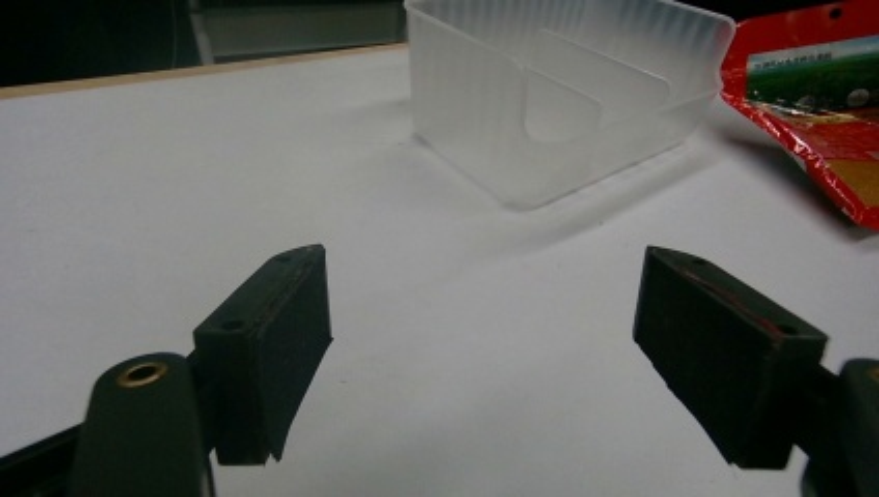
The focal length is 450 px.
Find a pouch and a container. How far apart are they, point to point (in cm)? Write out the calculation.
Pouch: at (819, 94), depth ≈ 38.7 cm
Container: at (560, 94), depth ≈ 28.7 cm
Difference across the image ≈ 25.5 cm
Depth difference = 38.7 - 28.7 = 10.0 cm
Total distance = sqrt(difference across the image^2 + depth difference^2) = sqrt(25.5^2 + 10.0^2) = 27.4 cm
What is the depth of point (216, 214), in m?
0.26
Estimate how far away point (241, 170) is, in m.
0.29
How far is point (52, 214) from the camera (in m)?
0.25
